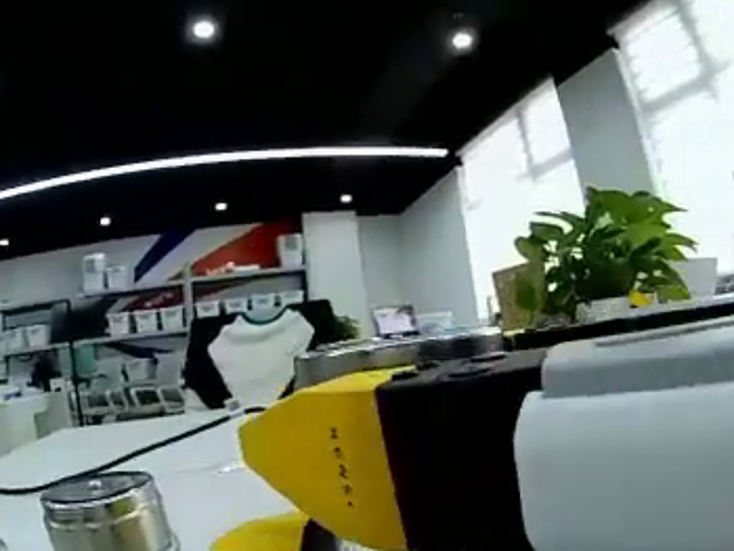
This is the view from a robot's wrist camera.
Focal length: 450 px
Operator: From the camera, how far is the point at [267, 340]? A rough figure will do. Don't use digits.
Robot: One hundred twenty-two centimetres
Operator: Distance, the point at [460, 223] to the point at [596, 80]? A rough figure will do. Don't use digits.
Robot: Two hundred twenty-six centimetres
Operator: The point at [665, 55] and the point at [558, 153]: distance? A rough figure will do. Don't use digits.
Robot: One hundred twenty-one centimetres
Operator: From the point at [294, 346], how far is the point at [267, 340]? A rough figure will do. Don't use digits.
Robot: Nine centimetres
